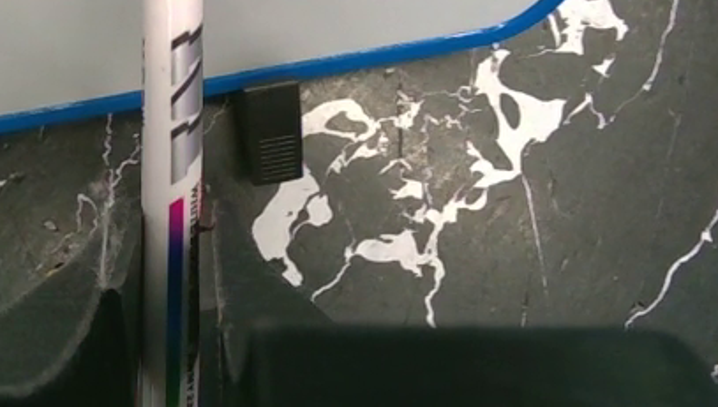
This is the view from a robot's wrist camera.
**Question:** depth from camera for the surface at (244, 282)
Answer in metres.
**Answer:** 0.098 m

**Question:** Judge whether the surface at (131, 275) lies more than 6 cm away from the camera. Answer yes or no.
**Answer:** yes

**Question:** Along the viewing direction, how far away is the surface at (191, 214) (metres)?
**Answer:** 0.126 m

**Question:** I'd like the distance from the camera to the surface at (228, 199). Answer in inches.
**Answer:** 8.2 in

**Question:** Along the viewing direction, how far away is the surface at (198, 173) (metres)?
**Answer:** 0.129 m

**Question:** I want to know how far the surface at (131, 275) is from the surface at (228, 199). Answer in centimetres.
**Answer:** 10.8 cm

